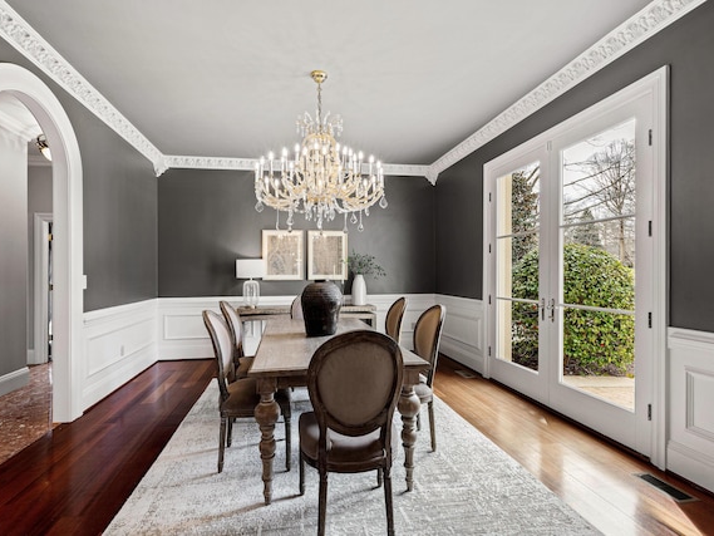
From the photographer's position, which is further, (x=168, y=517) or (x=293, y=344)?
(x=293, y=344)

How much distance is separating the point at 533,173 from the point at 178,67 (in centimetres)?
319

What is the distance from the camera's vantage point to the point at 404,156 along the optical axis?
5.68m

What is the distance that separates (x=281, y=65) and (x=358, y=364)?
242 centimetres

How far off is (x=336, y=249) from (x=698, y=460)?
14.4 ft

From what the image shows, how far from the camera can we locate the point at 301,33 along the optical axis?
2.69 metres

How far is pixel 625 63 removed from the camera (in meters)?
2.87

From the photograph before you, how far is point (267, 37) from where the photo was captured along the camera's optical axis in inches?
107

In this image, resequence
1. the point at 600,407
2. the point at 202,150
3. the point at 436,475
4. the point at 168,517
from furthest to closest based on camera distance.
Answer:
1. the point at 202,150
2. the point at 600,407
3. the point at 436,475
4. the point at 168,517

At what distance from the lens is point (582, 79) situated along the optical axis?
10.6 ft

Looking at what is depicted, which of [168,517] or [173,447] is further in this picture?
[173,447]

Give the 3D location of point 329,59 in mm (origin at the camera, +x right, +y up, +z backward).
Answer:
(-207, 1528, -3026)

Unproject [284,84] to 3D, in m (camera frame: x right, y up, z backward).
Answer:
(-0.61, 1.53, -3.43)

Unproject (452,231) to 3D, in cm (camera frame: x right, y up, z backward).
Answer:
(129, 49, -568)

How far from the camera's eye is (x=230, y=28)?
8.59 ft

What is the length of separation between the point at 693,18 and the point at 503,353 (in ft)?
10.2

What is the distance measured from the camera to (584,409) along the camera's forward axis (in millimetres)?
3239

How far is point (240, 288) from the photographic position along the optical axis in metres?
5.73

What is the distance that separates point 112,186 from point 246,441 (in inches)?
115

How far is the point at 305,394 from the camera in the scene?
405 centimetres

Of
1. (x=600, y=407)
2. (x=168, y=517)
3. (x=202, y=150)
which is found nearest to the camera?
(x=168, y=517)

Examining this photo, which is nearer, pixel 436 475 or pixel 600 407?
pixel 436 475

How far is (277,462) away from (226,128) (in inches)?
137
